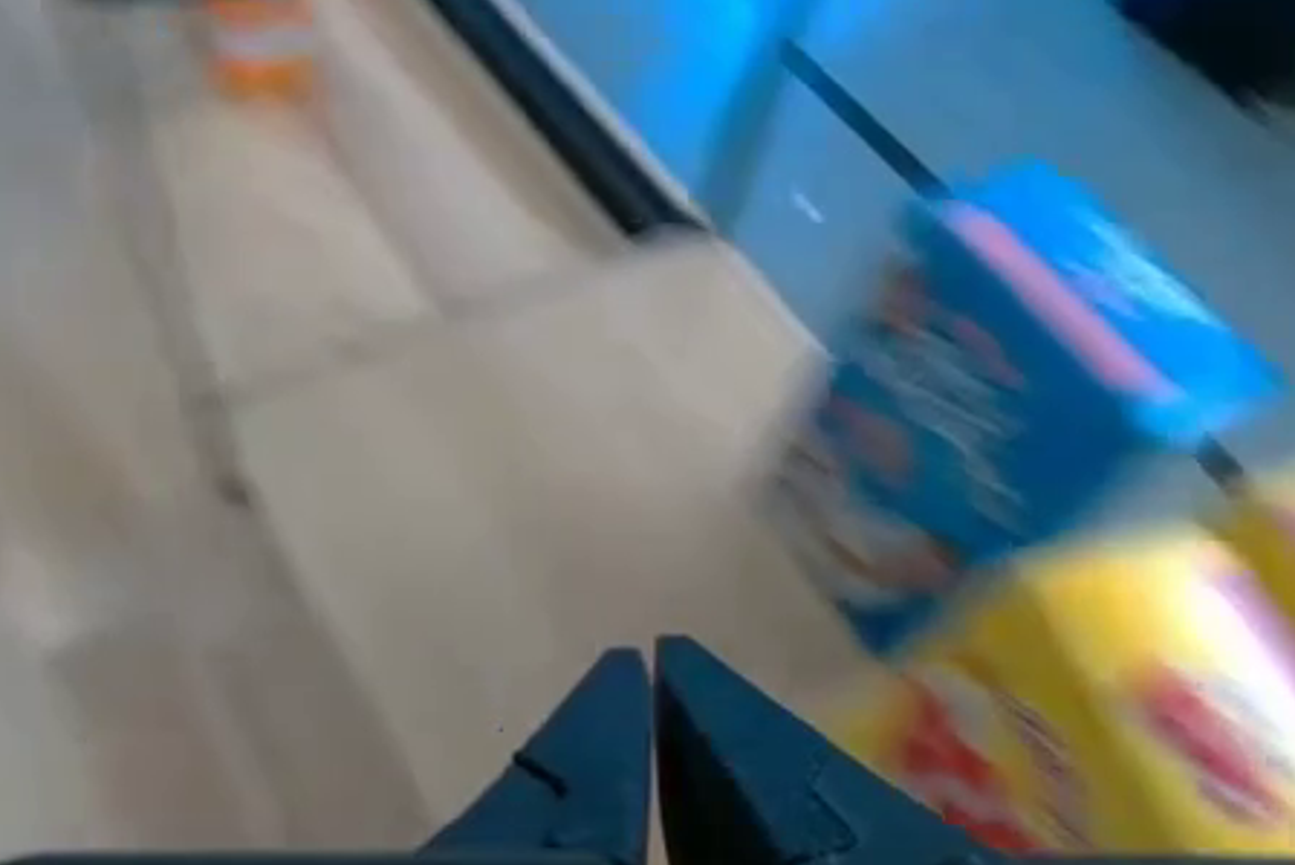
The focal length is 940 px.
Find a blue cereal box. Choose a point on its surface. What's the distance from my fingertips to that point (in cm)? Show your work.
Where the fingertips would meet: at (659, 675), depth ≈ 10.9 cm
Blue cereal box: at (1042, 365), depth ≈ 19.6 cm
Forward = object depth - fingertip depth = 19.6 - 10.9 = 8.7 cm
Right of the fingertips ≈ 8.9 cm
Down from the fingertips ≈ -5.0 cm
Straight-line distance = √(forward² + right² + down²) = √(8.7² + 8.9² + (-5.0)²) = 13.4 cm
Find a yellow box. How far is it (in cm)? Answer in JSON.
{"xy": [1105, 724], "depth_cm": 15.2}
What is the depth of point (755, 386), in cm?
33.5
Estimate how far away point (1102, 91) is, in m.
2.157
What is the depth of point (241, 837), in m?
0.275
